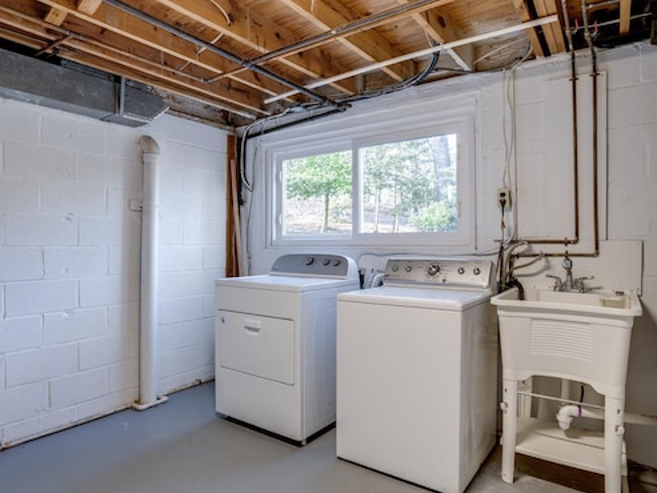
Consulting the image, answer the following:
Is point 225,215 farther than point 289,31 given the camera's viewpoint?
Yes

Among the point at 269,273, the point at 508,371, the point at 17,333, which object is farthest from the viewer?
the point at 269,273

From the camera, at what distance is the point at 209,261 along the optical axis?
3.58 metres

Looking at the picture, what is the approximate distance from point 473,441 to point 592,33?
218cm

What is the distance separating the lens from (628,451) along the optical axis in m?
2.20

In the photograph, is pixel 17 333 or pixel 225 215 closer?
pixel 17 333

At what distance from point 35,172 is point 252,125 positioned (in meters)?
1.72

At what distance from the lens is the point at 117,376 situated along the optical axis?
2924 millimetres

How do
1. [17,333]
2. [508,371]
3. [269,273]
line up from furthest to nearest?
[269,273]
[17,333]
[508,371]

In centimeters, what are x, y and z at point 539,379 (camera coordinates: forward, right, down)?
(240, 121, 77)

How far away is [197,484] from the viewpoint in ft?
6.68

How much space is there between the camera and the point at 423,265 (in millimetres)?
2519

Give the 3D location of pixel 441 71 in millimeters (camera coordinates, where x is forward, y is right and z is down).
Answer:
(2642, 714, -1104)

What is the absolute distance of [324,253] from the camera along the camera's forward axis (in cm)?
308

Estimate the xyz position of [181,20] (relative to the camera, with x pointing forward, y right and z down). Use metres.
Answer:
(2.28, -0.80, -1.23)

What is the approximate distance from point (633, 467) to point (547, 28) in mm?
2294

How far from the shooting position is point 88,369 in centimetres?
276

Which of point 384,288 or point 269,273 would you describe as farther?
point 269,273

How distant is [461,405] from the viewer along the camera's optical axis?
6.25ft

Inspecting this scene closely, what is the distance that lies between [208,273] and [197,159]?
0.97m

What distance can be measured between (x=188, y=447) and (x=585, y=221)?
8.48 feet

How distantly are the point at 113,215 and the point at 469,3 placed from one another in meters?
2.58

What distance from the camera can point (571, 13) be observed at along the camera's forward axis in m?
2.15
